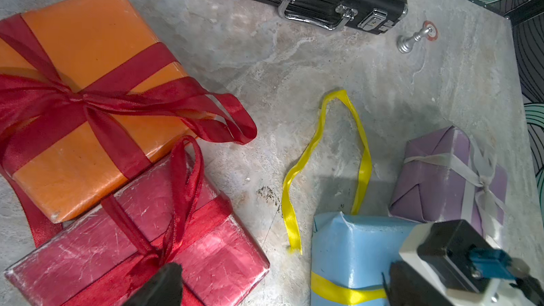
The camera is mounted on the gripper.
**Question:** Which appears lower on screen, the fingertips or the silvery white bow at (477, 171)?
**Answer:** In the image, the fingertips appear lower than the silvery white bow at (477, 171).

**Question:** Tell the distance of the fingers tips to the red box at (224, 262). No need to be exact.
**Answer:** Measured from the fingertips, the red box at (224, 262) is 12 centimetres away.

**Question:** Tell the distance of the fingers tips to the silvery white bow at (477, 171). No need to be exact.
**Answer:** Measured from the fingertips, the silvery white bow at (477, 171) is 36 centimetres away.

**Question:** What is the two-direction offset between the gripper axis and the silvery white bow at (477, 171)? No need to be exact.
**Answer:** To center the silvery white bow at (477, 171) on the tool axis, the gripper moves 28 centimetres right and 10 centimetres down.

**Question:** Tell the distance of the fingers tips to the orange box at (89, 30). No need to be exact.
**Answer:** Measured from the fingertips, the orange box at (89, 30) is 22 centimetres away.

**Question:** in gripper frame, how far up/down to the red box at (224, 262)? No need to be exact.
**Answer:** For the arm to point straight at the red box at (224, 262), its up/down shift in the gripper's frame is 9 centimetres down.

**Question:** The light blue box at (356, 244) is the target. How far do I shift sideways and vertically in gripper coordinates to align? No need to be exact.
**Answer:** The alignment correction needed for the light blue box at (356, 244) in the end effector's frame is 7 centimetres right and 11 centimetres down.

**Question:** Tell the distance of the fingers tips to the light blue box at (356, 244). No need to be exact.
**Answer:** Measured from the fingertips, the light blue box at (356, 244) is 17 centimetres away.

